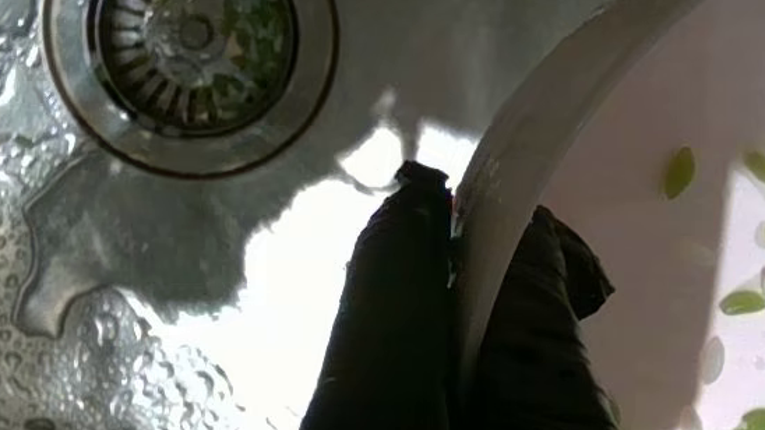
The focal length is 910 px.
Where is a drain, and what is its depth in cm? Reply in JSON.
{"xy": [191, 21], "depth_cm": 37.9}
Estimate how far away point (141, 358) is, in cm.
42.1
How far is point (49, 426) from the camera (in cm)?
42.7
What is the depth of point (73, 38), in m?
0.375
